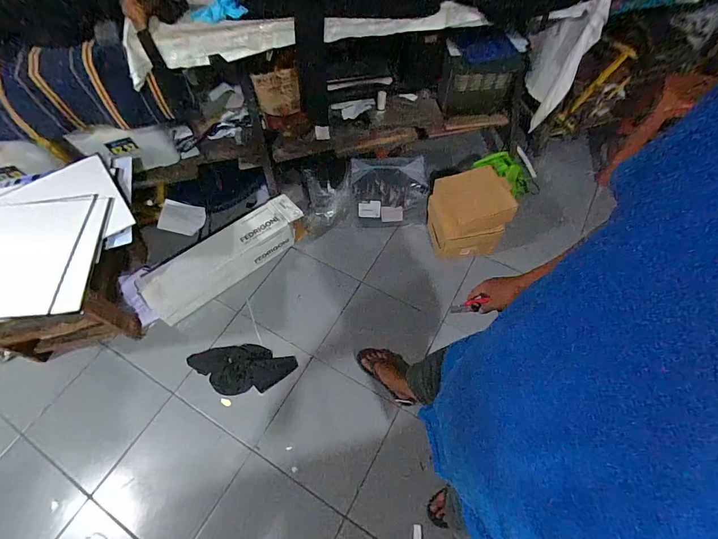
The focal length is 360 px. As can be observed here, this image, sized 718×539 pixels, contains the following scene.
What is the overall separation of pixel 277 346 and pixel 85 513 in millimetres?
853

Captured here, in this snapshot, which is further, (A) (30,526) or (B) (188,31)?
(A) (30,526)

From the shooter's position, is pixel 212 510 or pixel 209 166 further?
pixel 209 166

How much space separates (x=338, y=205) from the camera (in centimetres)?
179.2

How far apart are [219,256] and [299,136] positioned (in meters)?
0.676

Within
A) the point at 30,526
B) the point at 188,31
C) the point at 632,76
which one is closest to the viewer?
the point at 188,31

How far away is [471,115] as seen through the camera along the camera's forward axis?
1768mm

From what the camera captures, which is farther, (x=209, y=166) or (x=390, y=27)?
(x=209, y=166)

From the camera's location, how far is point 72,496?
1269mm

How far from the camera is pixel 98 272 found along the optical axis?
62.57 inches

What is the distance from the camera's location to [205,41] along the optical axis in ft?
3.476

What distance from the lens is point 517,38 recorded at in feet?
4.771

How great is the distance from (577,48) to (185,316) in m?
1.866

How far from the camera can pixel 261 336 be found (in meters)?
1.530

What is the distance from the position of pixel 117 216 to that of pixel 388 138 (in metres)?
1.177

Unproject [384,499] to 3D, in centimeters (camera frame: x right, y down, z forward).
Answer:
(8.7, 79.4, 123.0)

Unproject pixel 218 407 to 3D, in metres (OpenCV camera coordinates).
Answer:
(-0.543, 0.536, 1.382)

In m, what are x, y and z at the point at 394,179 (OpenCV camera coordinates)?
(0.166, -0.414, 1.643)

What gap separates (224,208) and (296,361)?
99.3 centimetres

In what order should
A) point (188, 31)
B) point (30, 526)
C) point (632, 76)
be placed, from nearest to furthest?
point (188, 31)
point (30, 526)
point (632, 76)

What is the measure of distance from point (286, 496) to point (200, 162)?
58.63 inches

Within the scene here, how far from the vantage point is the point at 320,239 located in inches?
67.81

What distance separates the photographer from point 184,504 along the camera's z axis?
4.110 feet
